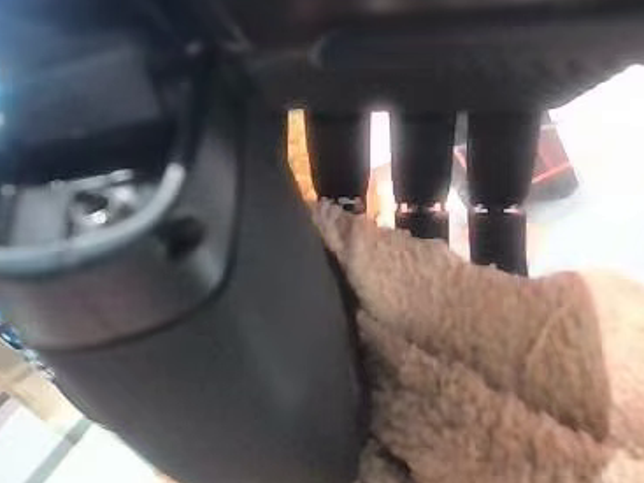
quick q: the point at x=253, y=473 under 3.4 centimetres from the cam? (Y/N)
N
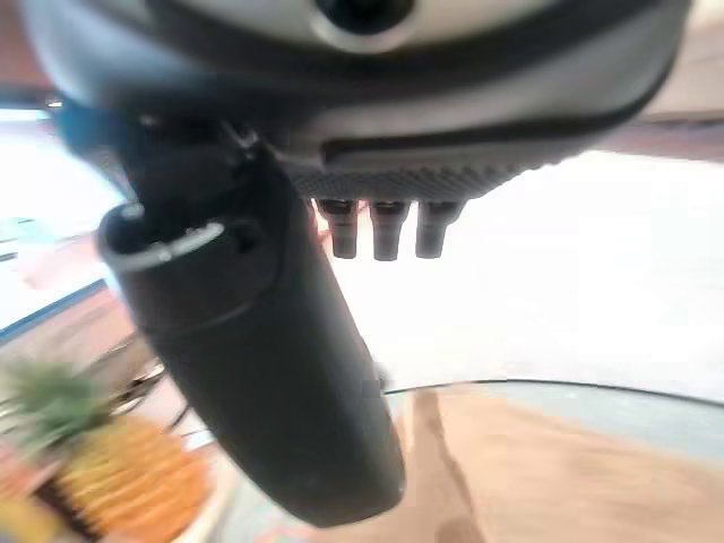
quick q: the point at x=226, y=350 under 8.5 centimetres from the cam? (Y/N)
Y
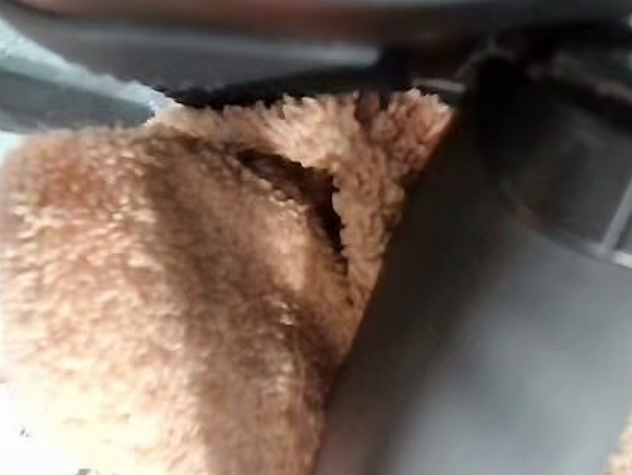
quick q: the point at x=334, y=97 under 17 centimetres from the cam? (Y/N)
Y
